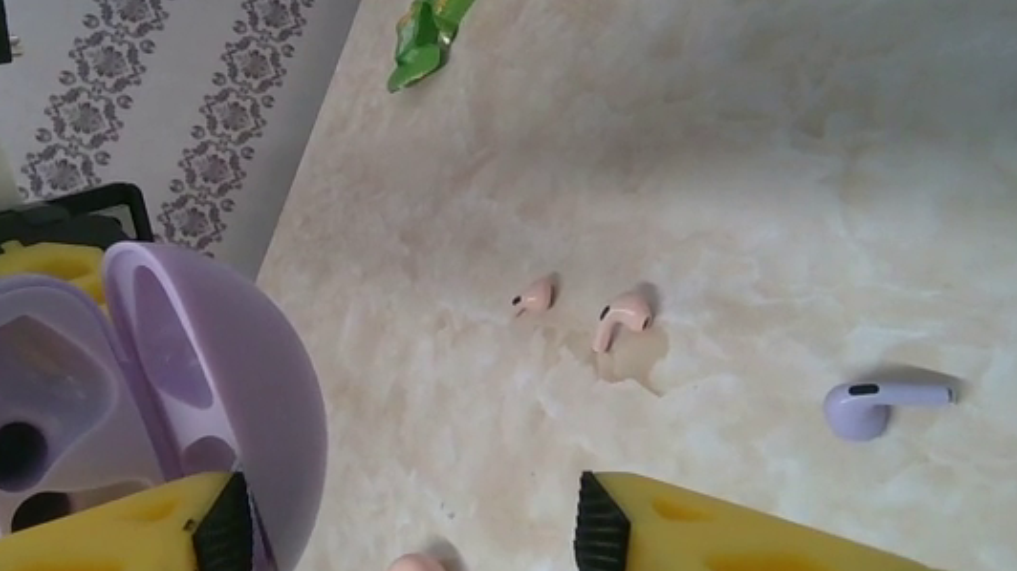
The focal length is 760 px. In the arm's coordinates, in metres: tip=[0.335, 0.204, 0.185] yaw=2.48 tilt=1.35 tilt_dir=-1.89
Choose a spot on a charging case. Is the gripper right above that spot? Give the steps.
Charging case: at (108, 392)
Where the gripper would land: (416, 509)
Gap right in the picture ≈ -0.015 m
Gap up in the picture ≈ 0.013 m
Picture right, in the arm's axes = (cos(yaw), sin(yaw)) = (cos(2.48), sin(2.48)) = (-0.789, 0.614)
Picture up, in the arm's axes = (-sin(yaw), cos(yaw)) = (-0.614, -0.789)
Move = gap right × picture right + gap up × picture up = -0.015 × (-0.789, 0.614) + 0.013 × (-0.614, -0.789) = (0.004, -0.019) m
New position = tip + move = (0.335, 0.204) + (0.004, -0.019) = (0.339, 0.185) m
Length of the move = √(0.004² + (-0.019)²) = 0.019 m
Lined up (within 0.02 m)? 0.019 < 0.02, so yes
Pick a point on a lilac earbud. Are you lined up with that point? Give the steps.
Lilac earbud: at (880, 407)
Where the gripper would land: (416, 509)
Gap right in the picture ≈ -0.008 m, after correcting for the viewing angle (in raw pixels, the point is right of the landing spot)
Gap up in the picture ≈ 0.065 m
Picture right, in the arm's axes = (cos(yaw), sin(yaw)) = (cos(2.48), sin(2.48)) = (-0.789, 0.614)
Picture up, in the arm's axes = (-sin(yaw), cos(yaw)) = (-0.614, -0.789)
Move = gap right × picture right + gap up × picture up = -0.008 × (-0.789, 0.614) + 0.065 × (-0.614, -0.789) = (-0.034, -0.056) m
New position = tip + move = (0.335, 0.204) + (-0.034, -0.056) = (0.301, 0.148) m
Length of the move = √((-0.034)² + (-0.056)²) = 0.066 m
Lined up (within 0.02 m)? 0.066 ≥ 0.02, so no
